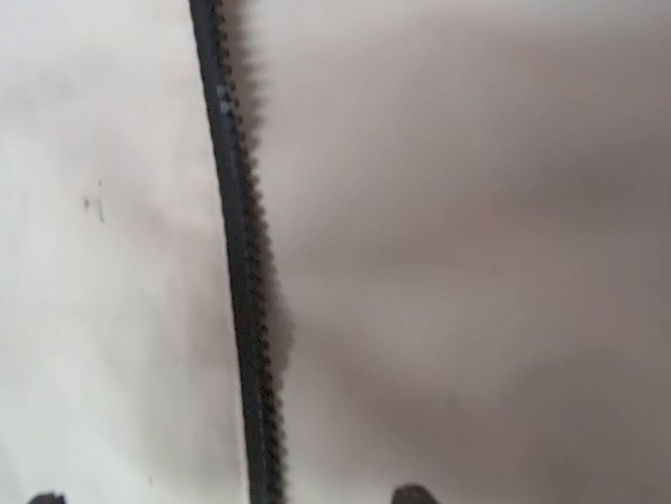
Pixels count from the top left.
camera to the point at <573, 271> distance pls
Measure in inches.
Estimated at 4.7 in.
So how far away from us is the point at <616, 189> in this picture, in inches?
Roughly 4.6 in.
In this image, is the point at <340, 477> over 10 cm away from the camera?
Yes.
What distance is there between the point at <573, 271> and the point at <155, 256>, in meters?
Around 0.088 m.
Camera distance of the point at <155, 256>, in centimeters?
That's 13.2 cm.
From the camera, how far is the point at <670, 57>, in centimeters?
11.2 cm or so.
